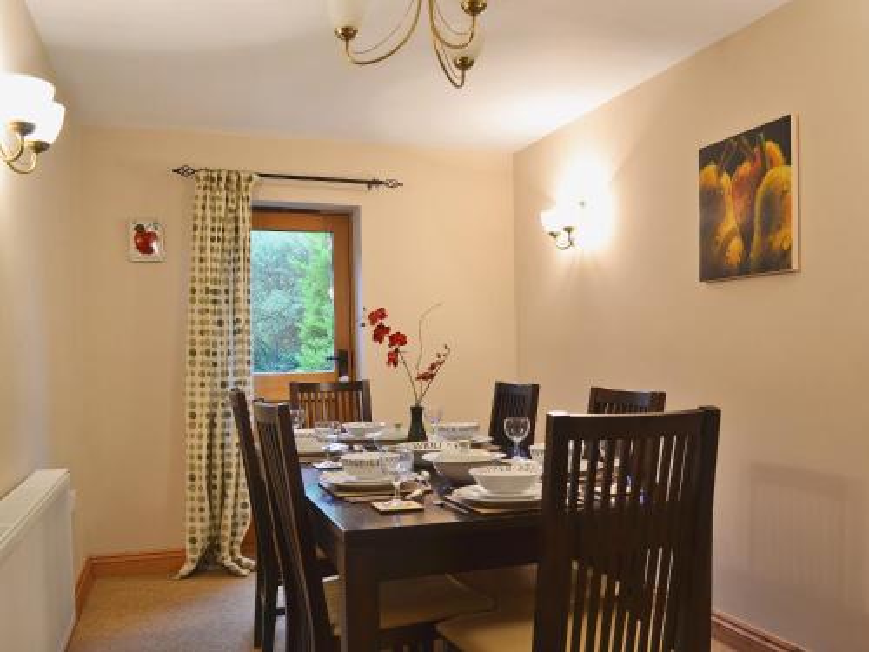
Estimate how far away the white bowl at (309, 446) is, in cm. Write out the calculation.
Endpoints: (296, 444), (323, 444)
Physical span: about 9.8 cm
Span in the image = 323 - 296 = 27 px
Focal length: about 800 px
Distance = focal length * physical span / span in the image = 800 * 9.8 / 27 = 290.4 cm
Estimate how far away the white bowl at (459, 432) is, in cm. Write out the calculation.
Endpoints: (434, 431), (479, 430)
Physical span: about 15.9 cm
Span in the image = sqrt((479 - 434)^2 + (431 - 430)^2) = 45 px
Distance = focal length * physical span / span in the image = 800 * 15.9 / 45 = 282.7 cm
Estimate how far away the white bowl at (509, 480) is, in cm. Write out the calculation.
Endpoints: (470, 475), (540, 475)
Physical span: about 17.1 cm
Span in the image = 540 - 470 = 70 px
Distance = focal length * physical span / span in the image = 800 * 17.1 / 70 = 195.4 cm
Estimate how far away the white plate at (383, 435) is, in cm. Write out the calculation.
Endpoints: (366, 434), (407, 434)
Physical span: about 16.4 cm
Span in the image = 407 - 366 = 41 px
Distance = focal length * physical span / span in the image = 800 * 16.4 / 41 = 320.0 cm
